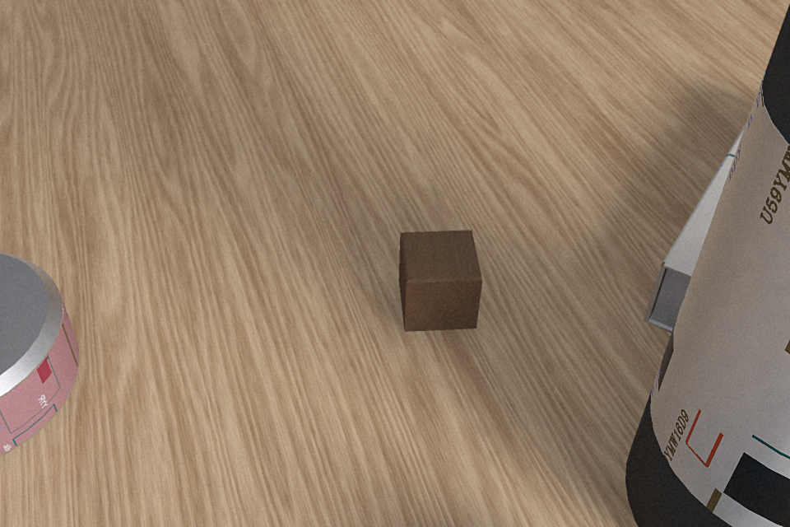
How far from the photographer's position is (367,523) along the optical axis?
0.943 feet

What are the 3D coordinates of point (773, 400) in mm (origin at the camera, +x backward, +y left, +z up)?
(-211, -93, -34)

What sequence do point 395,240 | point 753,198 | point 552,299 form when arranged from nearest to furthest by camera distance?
point 753,198
point 552,299
point 395,240

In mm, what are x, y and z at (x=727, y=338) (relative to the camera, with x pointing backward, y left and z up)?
(-218, -85, -19)

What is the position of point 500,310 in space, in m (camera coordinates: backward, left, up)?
(-0.360, -0.044, -0.020)

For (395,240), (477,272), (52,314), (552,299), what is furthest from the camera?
(395,240)

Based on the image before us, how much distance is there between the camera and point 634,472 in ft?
0.951

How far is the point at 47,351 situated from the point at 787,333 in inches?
9.25

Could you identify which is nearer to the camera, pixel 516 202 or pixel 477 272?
pixel 477 272

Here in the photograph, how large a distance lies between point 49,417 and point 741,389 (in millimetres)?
232

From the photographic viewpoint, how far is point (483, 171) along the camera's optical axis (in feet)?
1.411

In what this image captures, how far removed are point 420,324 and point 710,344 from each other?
0.141 meters

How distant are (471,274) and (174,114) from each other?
214 millimetres

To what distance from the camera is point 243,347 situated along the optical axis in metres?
0.343

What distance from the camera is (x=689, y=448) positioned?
247 millimetres

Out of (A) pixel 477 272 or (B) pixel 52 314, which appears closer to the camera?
(B) pixel 52 314

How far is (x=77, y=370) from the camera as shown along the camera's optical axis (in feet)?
1.070

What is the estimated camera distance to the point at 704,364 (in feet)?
0.758

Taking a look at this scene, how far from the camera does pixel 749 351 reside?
0.694ft

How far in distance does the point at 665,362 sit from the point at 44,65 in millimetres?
396

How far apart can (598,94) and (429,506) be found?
282 millimetres

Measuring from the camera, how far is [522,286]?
0.371m

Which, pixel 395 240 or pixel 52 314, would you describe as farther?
pixel 395 240
